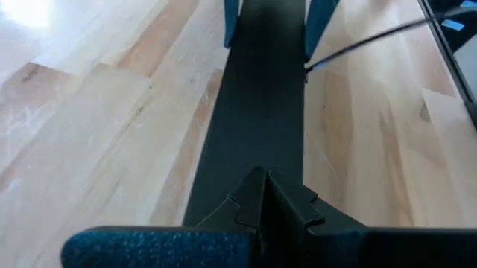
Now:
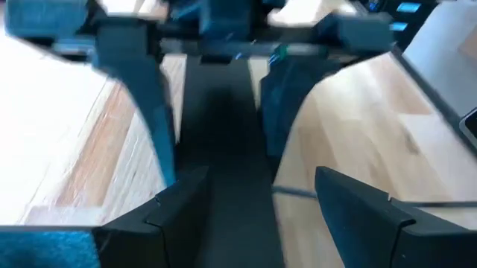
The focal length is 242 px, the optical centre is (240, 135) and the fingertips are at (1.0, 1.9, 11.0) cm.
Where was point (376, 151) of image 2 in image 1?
[390, 110]
